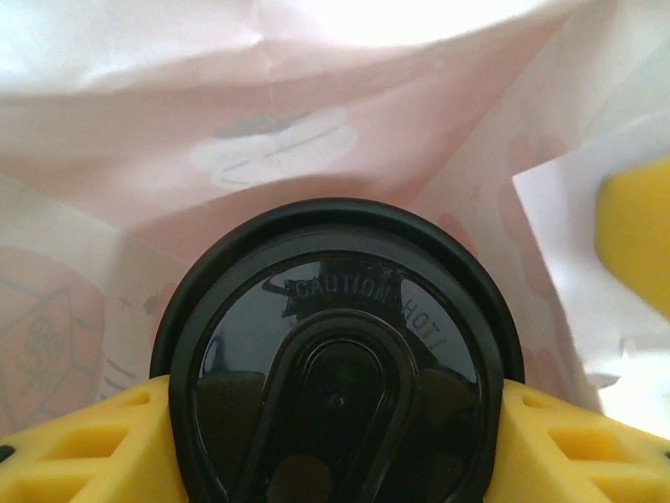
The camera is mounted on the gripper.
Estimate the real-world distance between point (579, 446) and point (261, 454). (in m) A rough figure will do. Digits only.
0.06
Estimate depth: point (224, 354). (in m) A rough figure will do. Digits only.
0.08
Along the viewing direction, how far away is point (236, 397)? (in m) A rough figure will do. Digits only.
0.08
